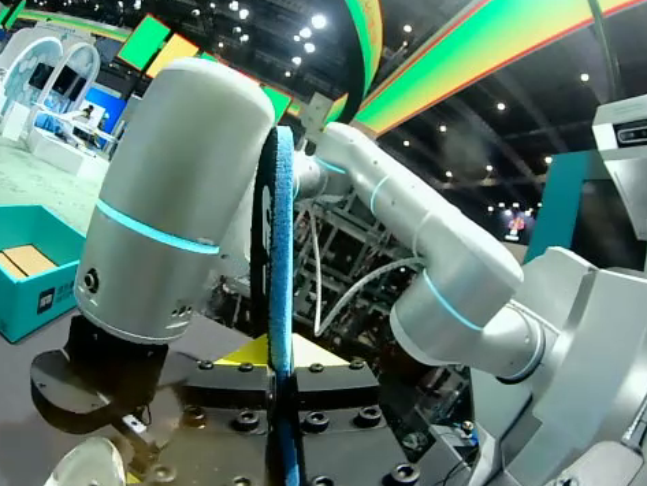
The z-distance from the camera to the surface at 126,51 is 4.47 metres.
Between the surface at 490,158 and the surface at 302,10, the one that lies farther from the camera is the surface at 490,158.
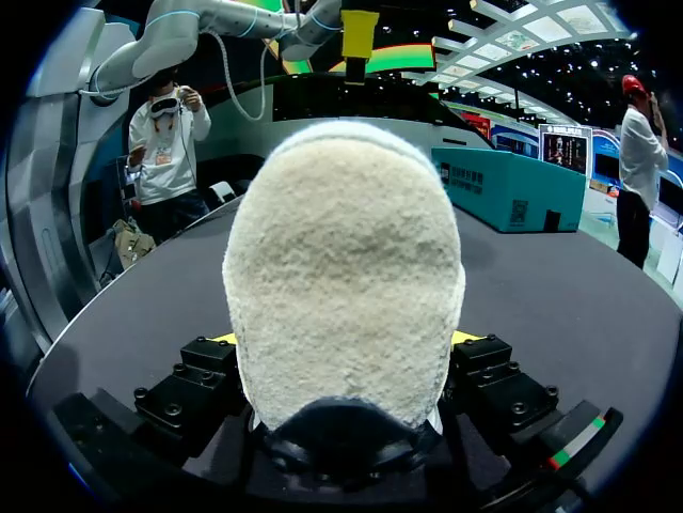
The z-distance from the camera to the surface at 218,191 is 1.57 metres.
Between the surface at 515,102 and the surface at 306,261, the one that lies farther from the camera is the surface at 515,102.
